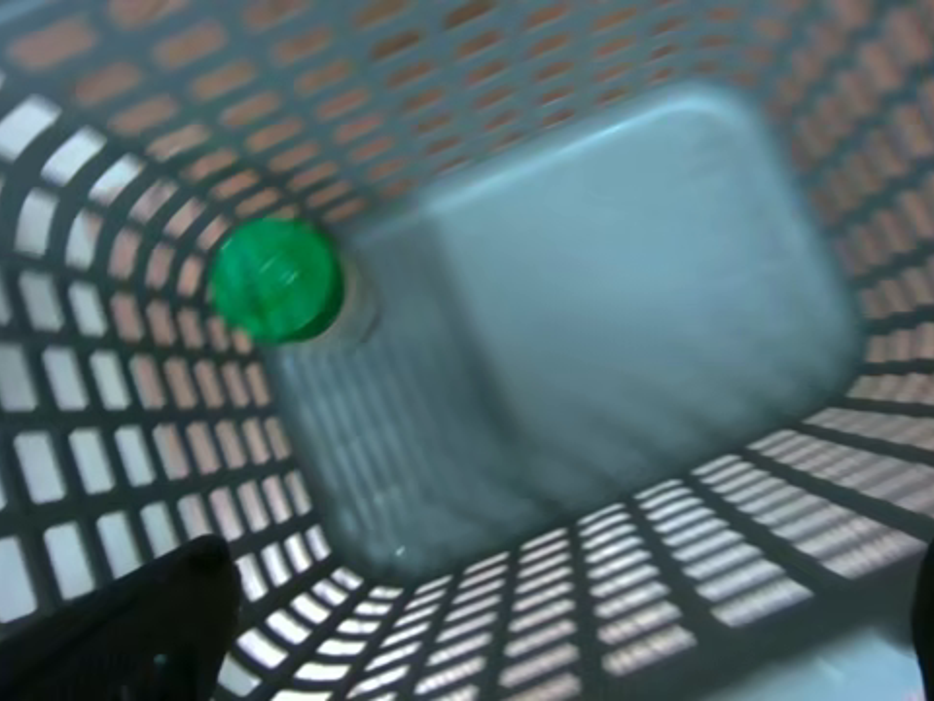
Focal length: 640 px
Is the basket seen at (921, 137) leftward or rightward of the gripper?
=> Right.
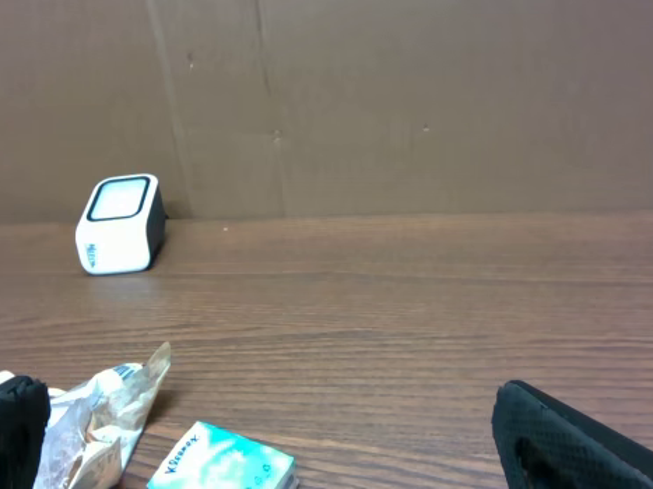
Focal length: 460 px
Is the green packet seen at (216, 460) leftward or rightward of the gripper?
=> Left.
